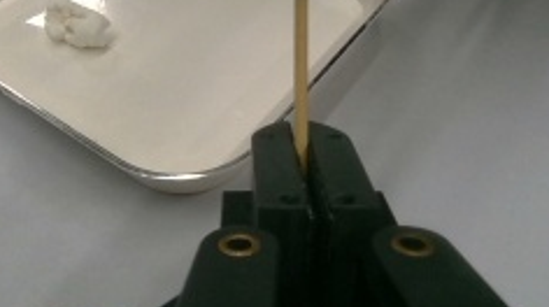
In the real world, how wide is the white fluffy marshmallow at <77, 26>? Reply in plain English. The physical width of the white fluffy marshmallow at <77, 26> comes out to 1.5 centimeters.
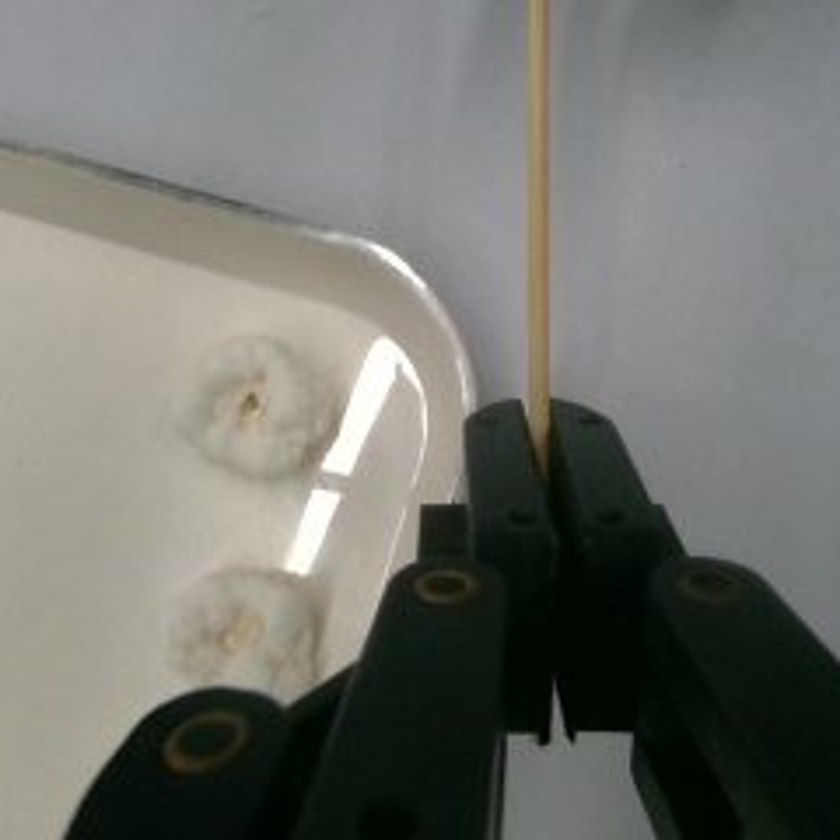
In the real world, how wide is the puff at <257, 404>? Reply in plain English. The physical width of the puff at <257, 404> comes out to 2.2 centimeters.
